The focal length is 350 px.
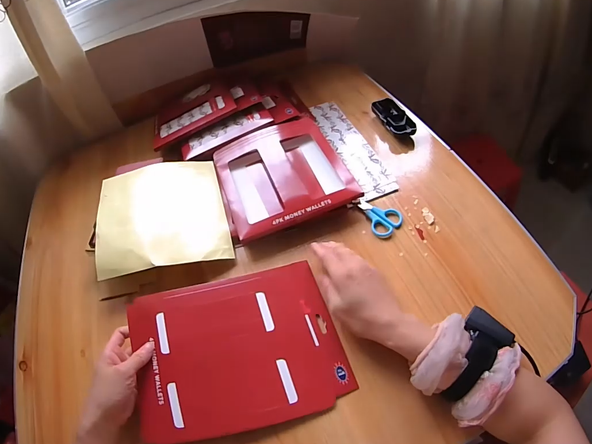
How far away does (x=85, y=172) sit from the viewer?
690 mm

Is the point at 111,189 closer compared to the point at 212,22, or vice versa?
the point at 111,189

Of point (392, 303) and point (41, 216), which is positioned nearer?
point (392, 303)

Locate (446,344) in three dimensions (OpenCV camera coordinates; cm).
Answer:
(15.9, 13.2, 33.4)

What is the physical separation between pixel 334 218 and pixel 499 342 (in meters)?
0.306

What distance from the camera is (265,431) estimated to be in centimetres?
36.0

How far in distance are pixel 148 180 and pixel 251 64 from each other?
0.405 meters

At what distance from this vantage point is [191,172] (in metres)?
0.612

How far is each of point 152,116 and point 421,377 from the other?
78.3 cm

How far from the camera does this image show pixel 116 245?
479 millimetres

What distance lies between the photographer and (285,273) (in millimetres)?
484

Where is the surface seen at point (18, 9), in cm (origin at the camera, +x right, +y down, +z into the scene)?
(-50.8, -38.0, 41.0)

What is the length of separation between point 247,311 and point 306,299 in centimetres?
7.8

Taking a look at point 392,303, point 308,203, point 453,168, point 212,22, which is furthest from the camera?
point 212,22

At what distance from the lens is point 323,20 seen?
729mm

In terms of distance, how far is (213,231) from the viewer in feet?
1.719

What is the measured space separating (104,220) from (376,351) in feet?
1.468

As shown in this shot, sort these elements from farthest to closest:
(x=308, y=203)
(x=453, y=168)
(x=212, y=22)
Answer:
(x=212, y=22) → (x=453, y=168) → (x=308, y=203)

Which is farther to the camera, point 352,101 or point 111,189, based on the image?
point 352,101

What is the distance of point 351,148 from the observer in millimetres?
631

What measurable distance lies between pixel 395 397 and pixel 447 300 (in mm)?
148

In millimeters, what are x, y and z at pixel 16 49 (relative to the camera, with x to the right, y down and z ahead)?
(-600, -358, 515)

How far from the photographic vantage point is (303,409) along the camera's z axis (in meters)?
0.370
